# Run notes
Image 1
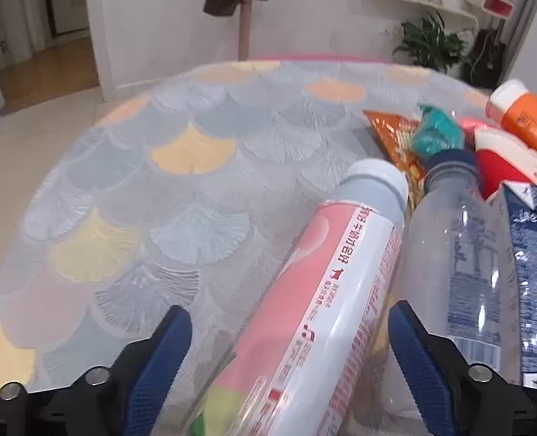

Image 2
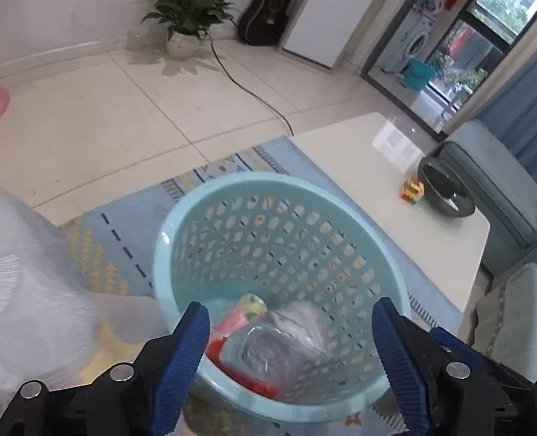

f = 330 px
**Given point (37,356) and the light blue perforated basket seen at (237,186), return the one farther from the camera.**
light blue perforated basket seen at (237,186)

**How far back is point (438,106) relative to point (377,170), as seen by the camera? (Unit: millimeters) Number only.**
2253

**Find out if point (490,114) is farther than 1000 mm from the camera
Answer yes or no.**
yes

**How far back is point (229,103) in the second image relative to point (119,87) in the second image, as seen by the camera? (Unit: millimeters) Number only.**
239

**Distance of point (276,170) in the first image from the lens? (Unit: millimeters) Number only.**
216

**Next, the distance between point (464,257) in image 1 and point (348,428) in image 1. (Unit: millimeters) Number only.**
94

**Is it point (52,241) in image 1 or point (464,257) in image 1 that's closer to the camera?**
point (464,257) in image 1

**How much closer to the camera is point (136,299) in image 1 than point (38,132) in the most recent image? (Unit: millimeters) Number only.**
886

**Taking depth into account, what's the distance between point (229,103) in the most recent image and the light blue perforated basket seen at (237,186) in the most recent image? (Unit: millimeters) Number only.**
1399

